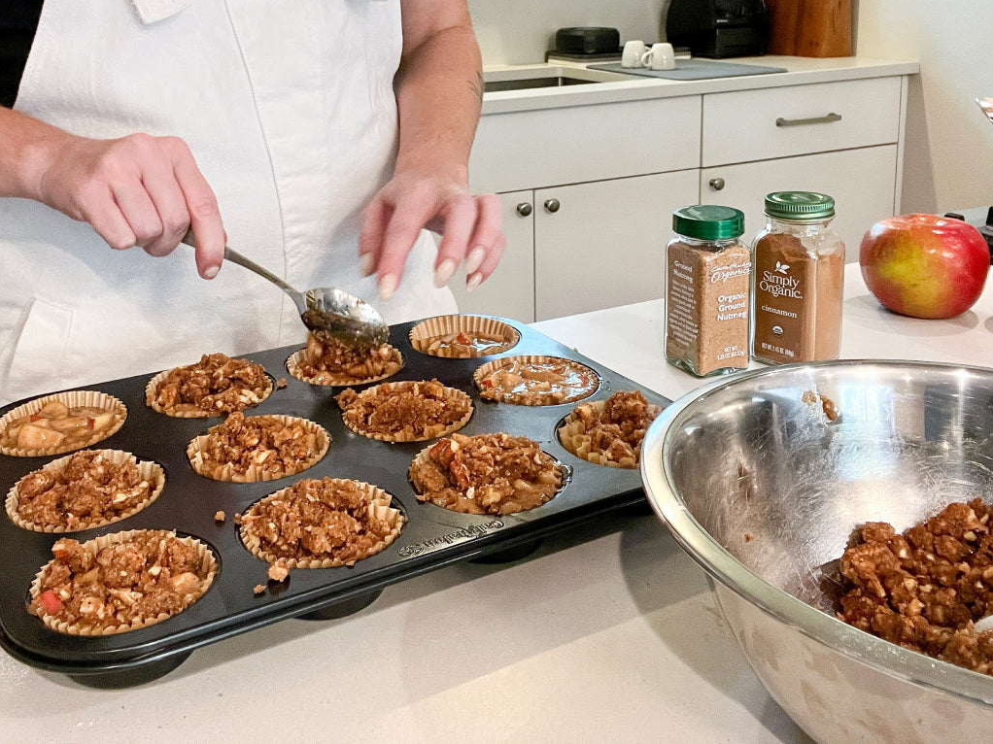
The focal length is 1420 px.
Operator: The ground nutmeg jar at (x=797, y=281) width (mm)? Format: JSON
Robot: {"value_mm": 51}
Operator: Can I get the width of the spice jar at (x=708, y=291) (mm)? Format: JSON
Robot: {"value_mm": 44}
Operator: Let me know the depth of the spice jar at (x=708, y=291). Measure in mm. Format: JSON
Robot: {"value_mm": 787}
Operator: Estimate the distance that separates the metal spoon at (x=323, y=307) and the ground nutmeg jar at (x=797, y=281). Measure in mm. Format: JSON
Robot: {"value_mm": 269}
